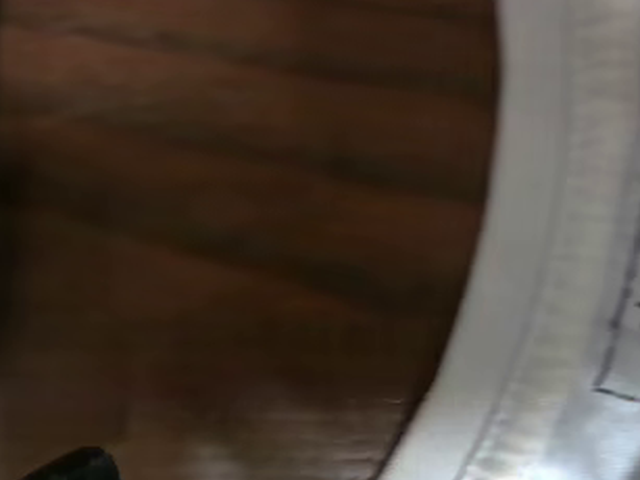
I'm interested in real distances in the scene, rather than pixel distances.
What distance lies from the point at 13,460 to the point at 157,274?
1.45 inches

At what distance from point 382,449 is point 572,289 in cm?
4.3

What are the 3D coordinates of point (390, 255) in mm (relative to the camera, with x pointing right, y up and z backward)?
(12, -3, -113)

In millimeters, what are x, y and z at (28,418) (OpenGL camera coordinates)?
(-45, -28, -116)

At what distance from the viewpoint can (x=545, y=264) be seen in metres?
0.112

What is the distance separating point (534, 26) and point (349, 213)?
4.5 centimetres

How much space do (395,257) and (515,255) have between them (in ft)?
0.068

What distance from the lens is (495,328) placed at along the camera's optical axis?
0.372 ft

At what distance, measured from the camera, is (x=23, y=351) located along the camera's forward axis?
0.379 feet

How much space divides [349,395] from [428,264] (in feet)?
0.084

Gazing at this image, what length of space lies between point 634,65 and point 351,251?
2.31 inches

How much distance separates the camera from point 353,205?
113 millimetres

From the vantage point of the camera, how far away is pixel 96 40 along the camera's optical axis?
113 millimetres

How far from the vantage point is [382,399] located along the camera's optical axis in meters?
0.114

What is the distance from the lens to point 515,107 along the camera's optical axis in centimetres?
11.1

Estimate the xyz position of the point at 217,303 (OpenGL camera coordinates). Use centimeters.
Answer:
(-1.6, -1.0, -11.4)

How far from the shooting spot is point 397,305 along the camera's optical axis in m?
0.113

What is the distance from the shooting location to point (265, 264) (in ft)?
0.373
